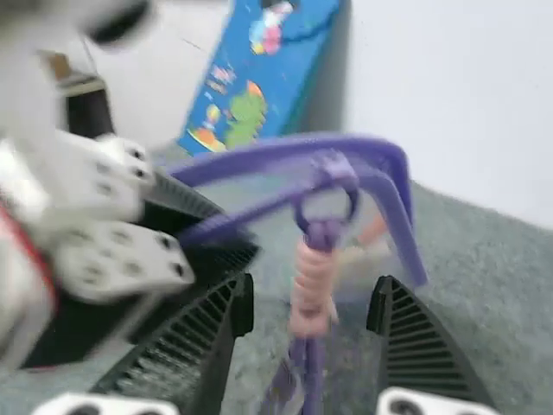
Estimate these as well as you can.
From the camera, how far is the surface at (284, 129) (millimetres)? 494mm
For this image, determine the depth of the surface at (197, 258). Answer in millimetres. 138mm
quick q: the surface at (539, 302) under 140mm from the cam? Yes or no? No
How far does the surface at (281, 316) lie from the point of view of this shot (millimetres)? 328mm
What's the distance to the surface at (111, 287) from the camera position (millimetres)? 89mm
